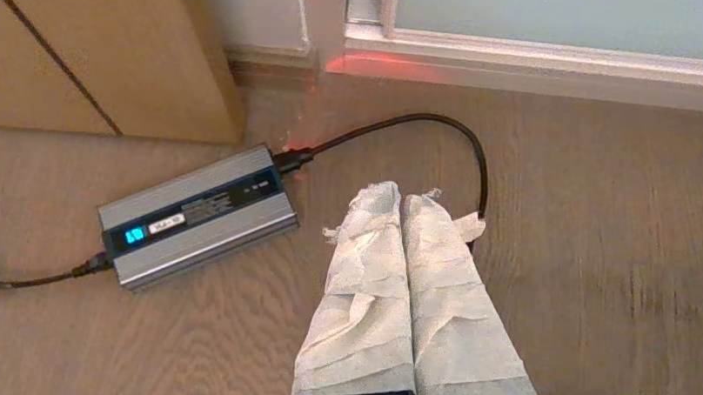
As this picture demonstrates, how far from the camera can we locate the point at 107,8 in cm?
51.6

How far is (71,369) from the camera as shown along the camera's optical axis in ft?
2.264

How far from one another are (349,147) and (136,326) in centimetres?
36.8

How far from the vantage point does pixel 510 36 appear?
2.527 ft

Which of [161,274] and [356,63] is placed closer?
[161,274]

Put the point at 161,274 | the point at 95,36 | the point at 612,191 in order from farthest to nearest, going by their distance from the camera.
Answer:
1. the point at 612,191
2. the point at 161,274
3. the point at 95,36

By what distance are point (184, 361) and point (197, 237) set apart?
6.21 inches

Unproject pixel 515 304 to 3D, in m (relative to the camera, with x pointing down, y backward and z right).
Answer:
(0.138, -0.726, 0.209)

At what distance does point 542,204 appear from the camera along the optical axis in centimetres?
77.6

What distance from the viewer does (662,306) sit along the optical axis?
72.9 cm

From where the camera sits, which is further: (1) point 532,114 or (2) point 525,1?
(1) point 532,114

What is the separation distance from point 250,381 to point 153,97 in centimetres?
36.1

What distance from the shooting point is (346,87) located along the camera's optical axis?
83.0 centimetres

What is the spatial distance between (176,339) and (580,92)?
648 mm

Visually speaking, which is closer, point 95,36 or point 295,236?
point 95,36

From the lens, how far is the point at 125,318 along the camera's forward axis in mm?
712

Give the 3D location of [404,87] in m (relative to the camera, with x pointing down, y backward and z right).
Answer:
(-0.158, -0.832, 0.074)

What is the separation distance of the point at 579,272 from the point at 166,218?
0.533m

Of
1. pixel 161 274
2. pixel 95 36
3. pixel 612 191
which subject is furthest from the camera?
pixel 612 191

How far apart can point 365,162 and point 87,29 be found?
1.254 ft

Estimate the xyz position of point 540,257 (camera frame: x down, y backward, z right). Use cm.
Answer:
(8.0, -74.9, 24.7)

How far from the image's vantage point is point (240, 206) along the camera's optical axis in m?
0.707

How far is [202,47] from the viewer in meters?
0.569
